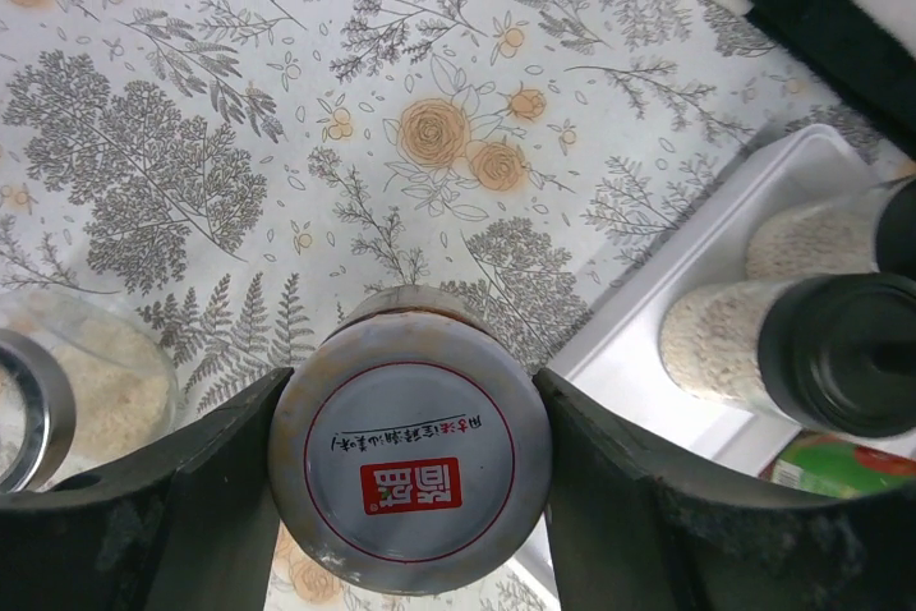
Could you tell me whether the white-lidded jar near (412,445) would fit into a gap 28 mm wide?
No
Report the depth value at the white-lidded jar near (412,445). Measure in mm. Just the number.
114
